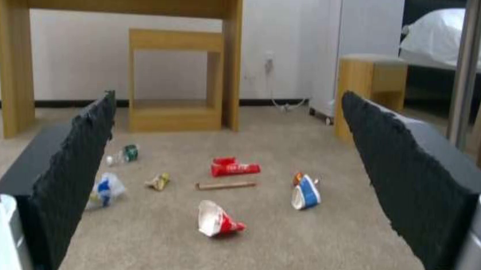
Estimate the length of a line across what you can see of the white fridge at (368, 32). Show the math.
Physical size ≈ 60.4 cm
Opposite edges: (318, 26), (399, 36)
Size in the image = √((399 - 318)² + (36 - 26)²) = 82 px
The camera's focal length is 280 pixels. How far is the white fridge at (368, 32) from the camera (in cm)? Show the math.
Depth = focal length · physical size / size in the image = 280 · 60.4 / 82 = 206.2 cm
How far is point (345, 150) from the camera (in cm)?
161.1
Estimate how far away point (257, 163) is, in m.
1.39
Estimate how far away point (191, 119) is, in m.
1.78
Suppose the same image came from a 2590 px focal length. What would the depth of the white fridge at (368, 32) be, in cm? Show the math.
Depth = focal length · physical size / size in the image = 2590 · 60.4 / 82 = 1907.8 cm
